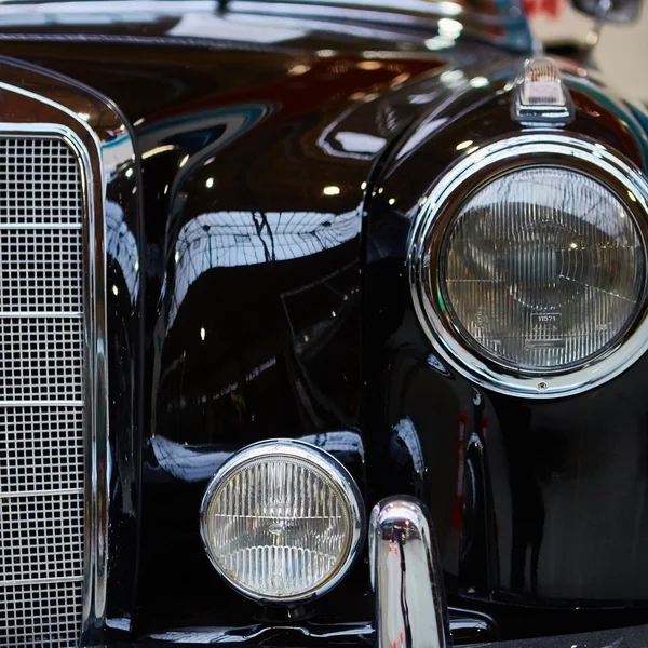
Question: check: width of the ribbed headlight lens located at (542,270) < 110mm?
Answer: No.

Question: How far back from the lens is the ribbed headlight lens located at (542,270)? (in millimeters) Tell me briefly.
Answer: The ribbed headlight lens located at (542,270) lies at roughly 1186mm from the camera.

